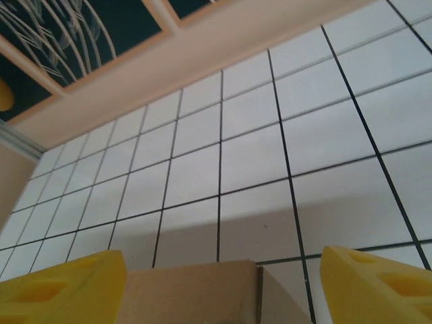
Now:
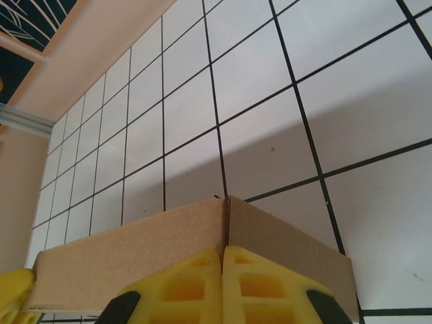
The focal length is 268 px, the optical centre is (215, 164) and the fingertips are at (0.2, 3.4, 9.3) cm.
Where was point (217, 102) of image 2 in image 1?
[222, 175]
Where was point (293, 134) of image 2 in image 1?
[284, 218]
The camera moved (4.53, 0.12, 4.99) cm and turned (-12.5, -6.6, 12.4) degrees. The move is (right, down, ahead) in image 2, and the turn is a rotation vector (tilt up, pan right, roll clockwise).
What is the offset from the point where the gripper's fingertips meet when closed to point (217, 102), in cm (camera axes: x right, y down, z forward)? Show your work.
Match in image 1: (222, 175)
Lens distortion: small
Corrected for the turn = (222, 175) rotated by (12.5, 6.6, -12.4) degrees = (249, 111)
Disparity in x = 249 - 217 = 32 px
Pixels from centre = 249 - 215 = 34 px
Depth = (focal length · move right - pixels from centre · move ahead) / disparity = (268 · 4.53 - 34 · 4.99) / 32 = (1214.04 - 169.66) / 32 = 1044.38 / 32 = 32.6 cm
Right of the camera = (x - centre x) · depth / focal length = (217 - 215) · 32.6 / 268 = 0.2 cm
Down from the camera = (y - centre y) · depth / focal length = (102 - 164) · 32.6 / 268 = -7.5 cm
From the fingertips = (right, down, depth) - fingertips = (0.2, -7.5, 32.6) - (0.2, 3.4, 9.3) = (0.0, -10.9, 23.3) cm
Would the fingertips close on that exact spot? no
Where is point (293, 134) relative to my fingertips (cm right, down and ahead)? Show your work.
Match in image 1: (284, 218)
Lens distortion: small
Corrected for the turn = (284, 218) rotated by (12.5, 6.6, -12.4) degrees = (321, 140)
Disparity in x = 321 - 293 = 28 px
Pixels from centre = 321 - 215 = 106 px
Depth = (focal length · move right - pixels from centre · move ahead) / disparity = (268 · 4.53 - 106 · 4.99) / 28 = (1214.04 - 528.94) / 28 = 685.1 / 28 = 24.5 cm
Right of the camera = (x - centre x) · depth / focal length = (293 - 215) · 24.5 / 268 = 7.1 cm
Down from the camera = (y - centre y) · depth / focal length = (134 - 164) · 24.5 / 268 = -2.7 cm
From the fingertips = (right, down, depth) - fingertips = (7.1, -2.7, 24.5) - (0.2, 3.4, 9.3) = (6.9, -6.1, 15.2) cm
Would the fingertips close on that exact spot? no
